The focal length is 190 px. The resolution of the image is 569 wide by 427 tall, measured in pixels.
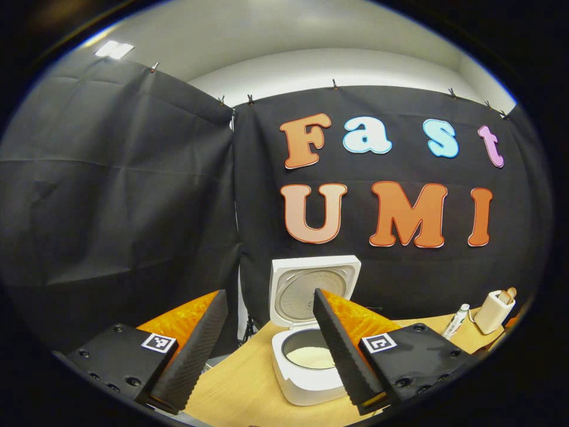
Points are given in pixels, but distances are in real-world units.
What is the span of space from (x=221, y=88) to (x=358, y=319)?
1745 millimetres

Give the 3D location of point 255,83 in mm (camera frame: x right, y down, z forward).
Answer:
(-190, -1101, 1082)

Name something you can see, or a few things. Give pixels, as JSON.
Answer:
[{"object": "cream chopstick holder", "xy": [493, 312]}, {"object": "small white bottle", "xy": [456, 320]}, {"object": "white rice cooker", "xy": [304, 379]}]

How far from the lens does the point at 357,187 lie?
0.791m

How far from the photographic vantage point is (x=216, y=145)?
0.952m

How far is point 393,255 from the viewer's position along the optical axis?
27.93 inches

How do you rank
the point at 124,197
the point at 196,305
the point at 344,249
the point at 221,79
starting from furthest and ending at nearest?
the point at 221,79 → the point at 344,249 → the point at 124,197 → the point at 196,305

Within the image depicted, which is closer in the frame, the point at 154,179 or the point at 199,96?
the point at 154,179

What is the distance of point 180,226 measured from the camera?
70.7 cm

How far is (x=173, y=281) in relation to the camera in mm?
634

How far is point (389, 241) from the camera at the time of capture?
2.358 feet

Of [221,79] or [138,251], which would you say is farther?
[221,79]

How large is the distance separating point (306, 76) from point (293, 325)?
147.7cm

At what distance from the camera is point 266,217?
994 mm

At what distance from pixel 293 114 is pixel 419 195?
2.642ft

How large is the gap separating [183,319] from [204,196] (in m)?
0.845

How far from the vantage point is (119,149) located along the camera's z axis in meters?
0.447

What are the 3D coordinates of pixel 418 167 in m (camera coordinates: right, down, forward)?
(0.603, -0.231, 0.670)
